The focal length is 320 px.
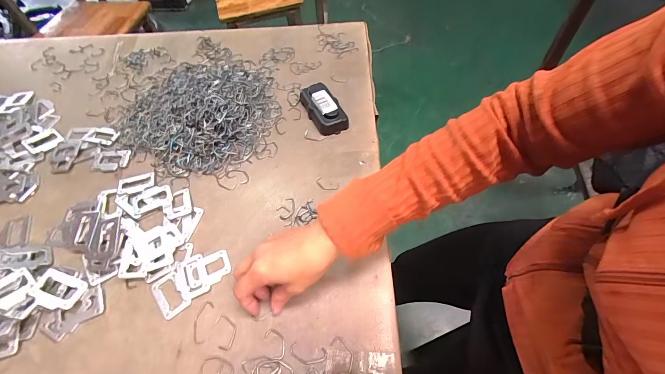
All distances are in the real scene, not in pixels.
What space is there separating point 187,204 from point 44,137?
0.313 meters

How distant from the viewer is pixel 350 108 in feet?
1.831

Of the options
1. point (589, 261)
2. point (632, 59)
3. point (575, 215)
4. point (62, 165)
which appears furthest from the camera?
point (62, 165)

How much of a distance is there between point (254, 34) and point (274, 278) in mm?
563

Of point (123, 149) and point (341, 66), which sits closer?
point (123, 149)

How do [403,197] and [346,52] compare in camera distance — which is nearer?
[403,197]

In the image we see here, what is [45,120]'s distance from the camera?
22.62 inches

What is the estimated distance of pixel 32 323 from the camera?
0.376m

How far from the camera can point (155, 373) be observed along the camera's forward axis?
0.343 m

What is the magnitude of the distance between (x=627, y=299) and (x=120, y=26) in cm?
138.8

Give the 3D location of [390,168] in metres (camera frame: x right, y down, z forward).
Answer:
(0.058, -0.019, 0.324)

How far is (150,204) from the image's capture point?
452mm

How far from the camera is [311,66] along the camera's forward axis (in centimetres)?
62.4

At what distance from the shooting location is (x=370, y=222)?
303 millimetres

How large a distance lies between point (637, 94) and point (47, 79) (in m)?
0.893

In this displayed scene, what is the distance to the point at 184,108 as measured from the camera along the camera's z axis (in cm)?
53.1

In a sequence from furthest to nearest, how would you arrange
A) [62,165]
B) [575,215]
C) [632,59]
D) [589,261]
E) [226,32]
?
[226,32] > [62,165] > [575,215] > [589,261] > [632,59]

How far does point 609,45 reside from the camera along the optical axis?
22.9 centimetres

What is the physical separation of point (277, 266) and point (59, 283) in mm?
287

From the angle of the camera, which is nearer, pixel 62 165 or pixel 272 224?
pixel 272 224

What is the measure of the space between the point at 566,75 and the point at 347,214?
0.686ft

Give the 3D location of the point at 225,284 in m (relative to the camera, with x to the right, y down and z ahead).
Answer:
(-0.129, 0.118, 0.389)

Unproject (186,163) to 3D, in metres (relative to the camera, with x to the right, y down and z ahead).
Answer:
(-0.225, -0.036, 0.494)
